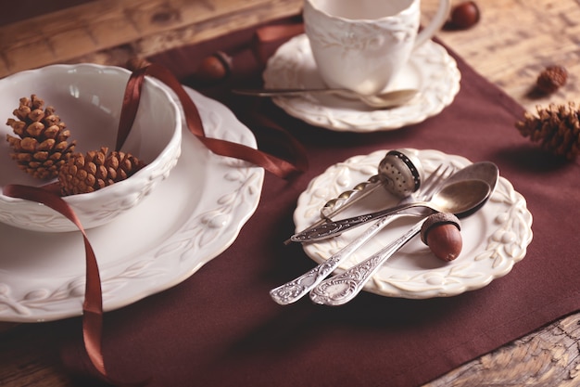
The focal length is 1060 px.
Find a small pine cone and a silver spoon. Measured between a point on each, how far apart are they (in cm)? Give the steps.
Small pine cone: at (96, 171), depth: about 68.5 cm
Silver spoon: at (436, 203), depth: about 71.8 cm
Difference across the image: about 22.5 cm
Depth difference = 71.8 - 68.5 = 3.3 cm
Distance = sqrt(difference across the image^2 + depth difference^2) = sqrt(22.5^2 + 3.3^2) = 22.7 cm
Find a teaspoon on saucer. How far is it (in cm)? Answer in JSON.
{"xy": [346, 94], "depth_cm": 82.5}
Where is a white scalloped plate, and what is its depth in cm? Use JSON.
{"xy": [416, 259], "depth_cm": 68.1}
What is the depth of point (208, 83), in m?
0.874
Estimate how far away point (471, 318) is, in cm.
66.8
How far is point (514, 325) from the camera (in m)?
0.666
